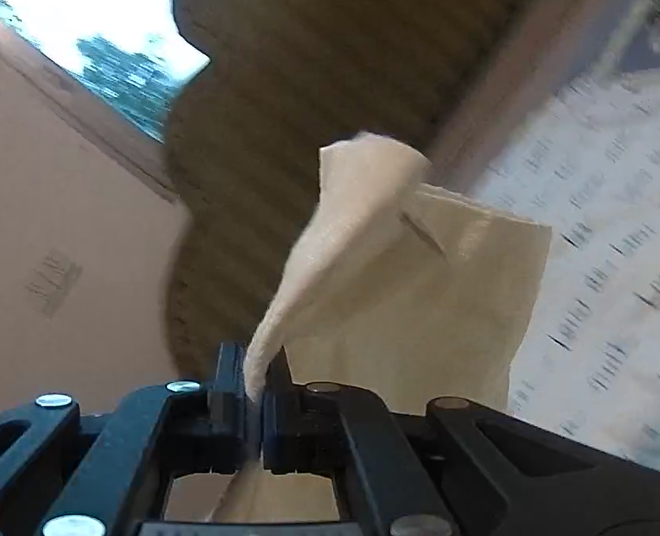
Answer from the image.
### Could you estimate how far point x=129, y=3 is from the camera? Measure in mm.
About 1389 millimetres from the camera.

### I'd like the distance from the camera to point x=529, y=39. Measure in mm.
Point x=529, y=39 sits about 1207 millimetres away.

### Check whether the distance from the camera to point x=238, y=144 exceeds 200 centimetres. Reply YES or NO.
NO

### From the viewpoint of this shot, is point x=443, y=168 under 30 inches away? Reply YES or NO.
NO

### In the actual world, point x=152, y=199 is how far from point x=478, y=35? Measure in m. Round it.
Just about 0.93 metres.

